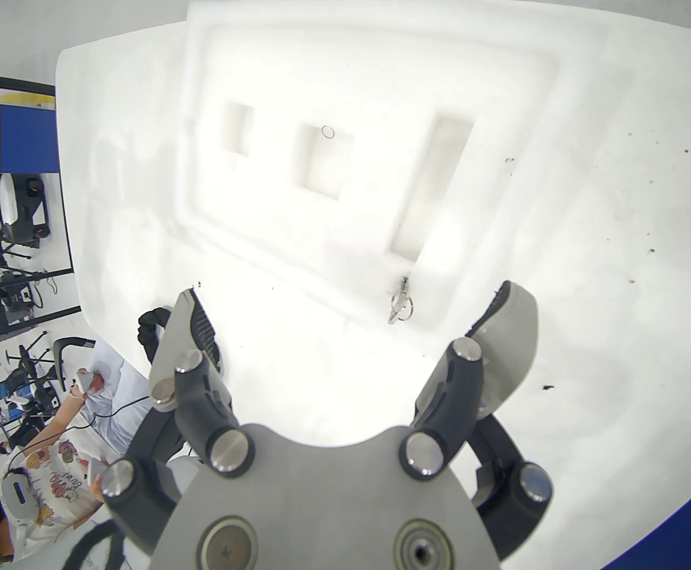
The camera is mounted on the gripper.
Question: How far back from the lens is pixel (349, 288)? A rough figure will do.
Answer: 21 cm.

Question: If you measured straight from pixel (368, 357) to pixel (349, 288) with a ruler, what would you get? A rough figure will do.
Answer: 9 cm.

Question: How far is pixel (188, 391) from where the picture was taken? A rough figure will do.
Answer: 7 cm.

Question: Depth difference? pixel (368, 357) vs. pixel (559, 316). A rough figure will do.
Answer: 9 cm.

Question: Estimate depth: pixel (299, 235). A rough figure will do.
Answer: 22 cm.

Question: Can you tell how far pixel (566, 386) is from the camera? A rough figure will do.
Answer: 18 cm.

